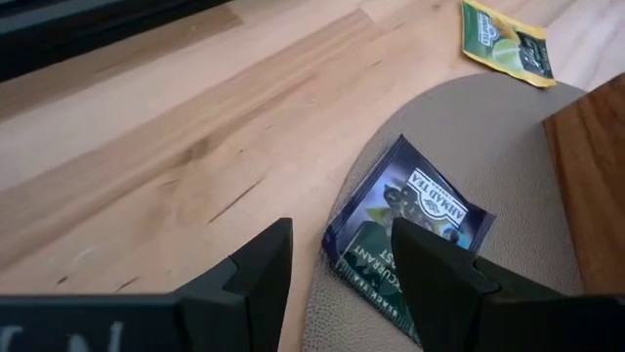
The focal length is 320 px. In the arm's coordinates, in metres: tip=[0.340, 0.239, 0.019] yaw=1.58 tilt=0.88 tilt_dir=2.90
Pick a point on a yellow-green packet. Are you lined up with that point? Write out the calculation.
Yellow-green packet: at (506, 41)
Where the gripper would land if it went straight down: (323, 251)
Offset right in the picture ≈ 0.141 m
Offset up in the picture ≈ 0.164 m
Picture right, in the arm's axes = (cos(yaw), sin(yaw)) = (cos(1.58), sin(1.58)) = (-0.009, 1.000)
Picture up, in the arm's axes = (-sin(yaw), cos(yaw)) = (-1.000, -0.009)
Move = offset right × picture right + offset up × picture up = 0.141 × (-0.009, 1.000) + 0.164 × (-1.000, -0.009) = (-0.165, 0.140) m
Goal = tip + move = (0.340, 0.239) + (-0.165, 0.140) = (0.175, 0.379) m
Distance to move = √((-0.165)² + 0.140²) = 0.216 m
Lined up (within 0.02 m)? 0.216 ≥ 0.02, so no
